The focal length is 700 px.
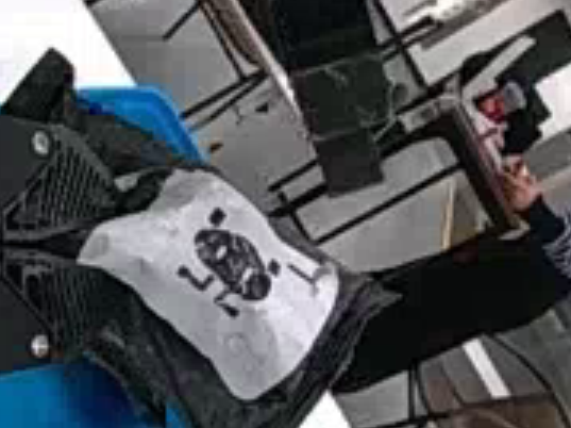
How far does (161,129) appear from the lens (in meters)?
0.56

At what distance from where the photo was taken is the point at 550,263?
1.73 meters

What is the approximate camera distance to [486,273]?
5.906 ft

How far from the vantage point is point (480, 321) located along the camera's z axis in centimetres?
183.6

